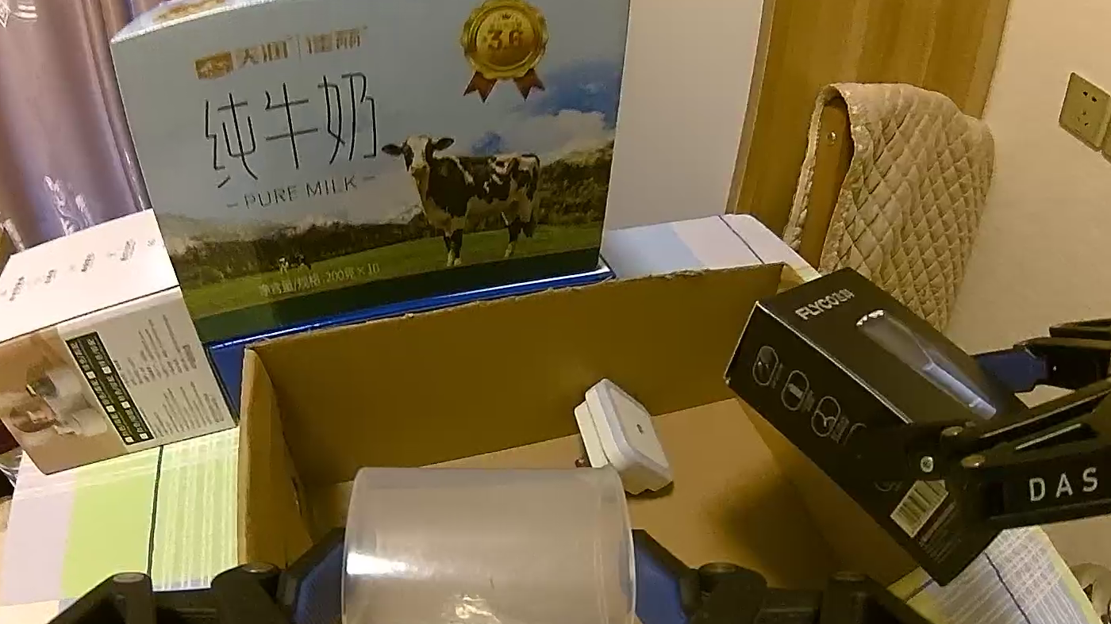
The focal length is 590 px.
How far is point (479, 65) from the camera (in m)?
0.270
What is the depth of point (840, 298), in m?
0.207
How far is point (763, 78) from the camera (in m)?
0.511
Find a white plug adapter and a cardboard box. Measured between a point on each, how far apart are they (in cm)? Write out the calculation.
White plug adapter: pixel (615, 428), depth ≈ 34.5 cm
Cardboard box: pixel (86, 354), depth ≈ 31.7 cm
Difference in the image plane ≈ 33.8 cm
Depth difference = 34.5 - 31.7 = 2.8 cm
Straight-line distance = √(difference in the image plane² + depth difference²) = √(33.8² + 2.8²) = 33.9 cm
